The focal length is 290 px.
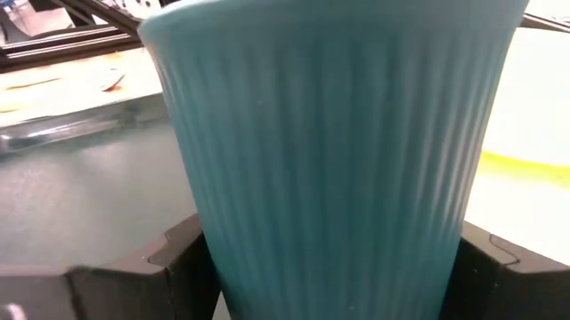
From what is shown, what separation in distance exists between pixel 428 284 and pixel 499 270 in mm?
14

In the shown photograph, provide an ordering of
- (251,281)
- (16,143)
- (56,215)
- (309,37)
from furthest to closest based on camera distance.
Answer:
(16,143)
(56,215)
(251,281)
(309,37)

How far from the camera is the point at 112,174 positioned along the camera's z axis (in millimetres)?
246

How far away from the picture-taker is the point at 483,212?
190mm

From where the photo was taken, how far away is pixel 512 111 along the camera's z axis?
0.265 metres

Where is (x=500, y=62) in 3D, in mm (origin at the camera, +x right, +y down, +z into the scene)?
(39, -19, 53)

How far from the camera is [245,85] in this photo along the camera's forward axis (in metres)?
0.049

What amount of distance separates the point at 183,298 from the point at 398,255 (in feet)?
0.165

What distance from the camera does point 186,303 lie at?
70 millimetres

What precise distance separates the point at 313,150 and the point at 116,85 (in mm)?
394

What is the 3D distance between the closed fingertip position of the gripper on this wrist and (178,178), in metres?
0.163

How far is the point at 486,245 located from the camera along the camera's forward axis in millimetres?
69

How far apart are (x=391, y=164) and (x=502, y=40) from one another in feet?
0.094

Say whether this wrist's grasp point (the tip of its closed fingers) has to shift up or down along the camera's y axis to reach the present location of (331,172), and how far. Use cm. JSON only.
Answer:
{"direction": "up", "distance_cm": 1.7}

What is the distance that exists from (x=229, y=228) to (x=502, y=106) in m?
0.308

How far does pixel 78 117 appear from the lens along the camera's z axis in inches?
11.81

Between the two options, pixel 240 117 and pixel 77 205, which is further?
pixel 77 205

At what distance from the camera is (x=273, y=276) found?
63mm

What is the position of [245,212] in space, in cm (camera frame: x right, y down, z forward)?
(-0.9, 1.0, 6.0)

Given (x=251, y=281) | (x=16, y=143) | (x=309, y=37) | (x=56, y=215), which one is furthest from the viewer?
(x=16, y=143)

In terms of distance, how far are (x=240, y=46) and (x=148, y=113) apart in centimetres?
30.1

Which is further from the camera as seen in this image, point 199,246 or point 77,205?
point 77,205

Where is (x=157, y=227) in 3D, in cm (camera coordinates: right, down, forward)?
(-9.0, 4.5, 20.2)

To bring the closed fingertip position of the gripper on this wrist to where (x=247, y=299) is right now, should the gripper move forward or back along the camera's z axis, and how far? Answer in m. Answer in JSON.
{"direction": "back", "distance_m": 0.038}

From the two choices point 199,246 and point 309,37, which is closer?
point 309,37

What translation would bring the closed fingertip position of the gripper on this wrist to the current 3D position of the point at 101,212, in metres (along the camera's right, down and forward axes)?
(-0.149, 0.019, 0.107)

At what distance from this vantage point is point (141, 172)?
0.246m
